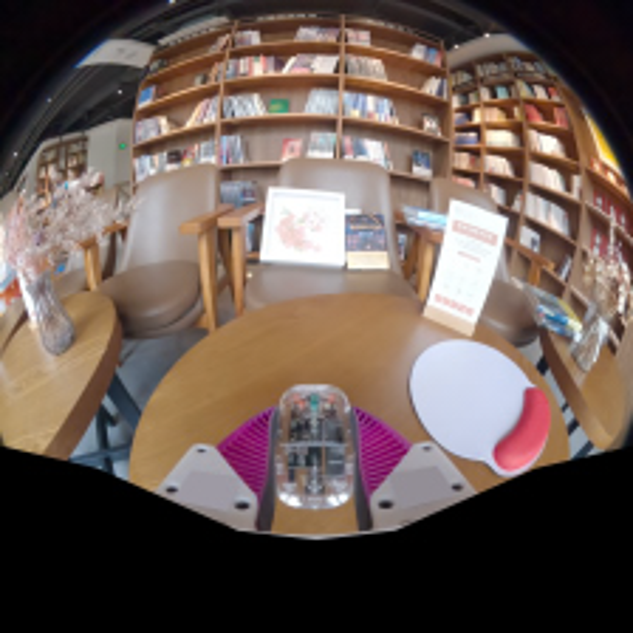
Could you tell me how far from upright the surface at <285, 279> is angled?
89 deg
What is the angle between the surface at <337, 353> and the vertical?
90 deg
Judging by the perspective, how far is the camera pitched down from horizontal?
33 deg
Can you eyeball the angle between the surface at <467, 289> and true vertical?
1 deg
